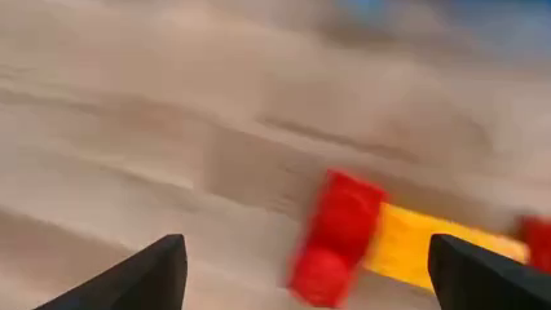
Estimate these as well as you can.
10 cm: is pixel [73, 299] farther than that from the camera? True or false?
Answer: False.
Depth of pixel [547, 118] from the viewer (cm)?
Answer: 19.9
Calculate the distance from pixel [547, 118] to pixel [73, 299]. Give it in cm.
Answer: 21.2
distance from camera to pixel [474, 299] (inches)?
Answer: 3.4
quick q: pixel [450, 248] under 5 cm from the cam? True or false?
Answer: False.
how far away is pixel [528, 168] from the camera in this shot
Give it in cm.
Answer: 20.0
